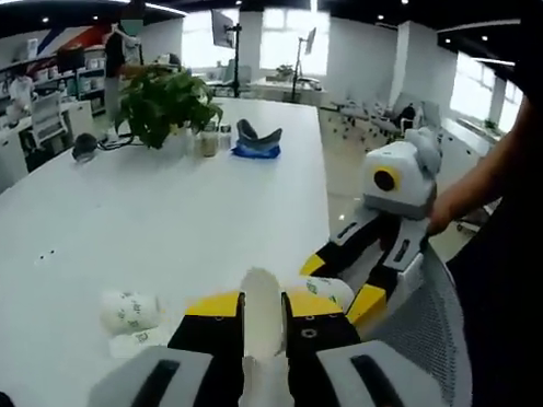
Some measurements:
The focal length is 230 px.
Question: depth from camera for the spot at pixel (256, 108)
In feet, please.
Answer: 5.1

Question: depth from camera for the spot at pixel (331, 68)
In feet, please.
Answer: 15.4

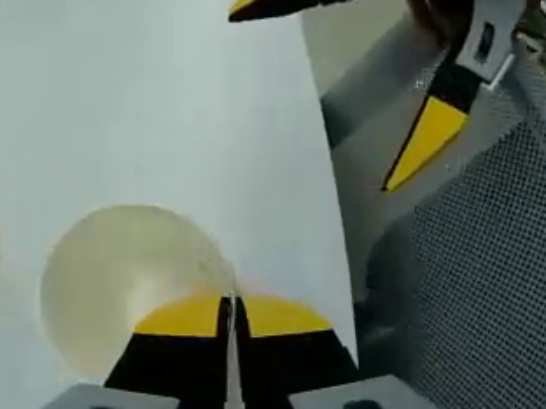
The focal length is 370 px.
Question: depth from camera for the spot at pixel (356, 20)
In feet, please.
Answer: 5.8

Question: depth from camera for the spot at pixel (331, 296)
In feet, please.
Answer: 0.9

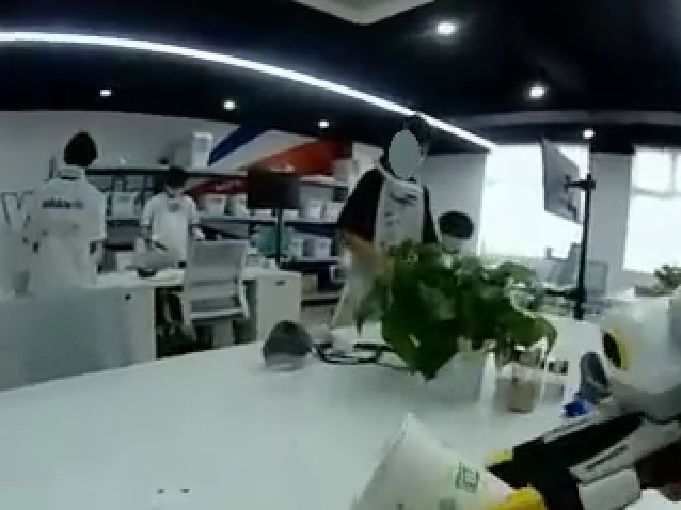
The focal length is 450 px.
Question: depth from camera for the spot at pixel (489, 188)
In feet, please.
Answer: 20.8

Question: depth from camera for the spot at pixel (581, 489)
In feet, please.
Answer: 0.6

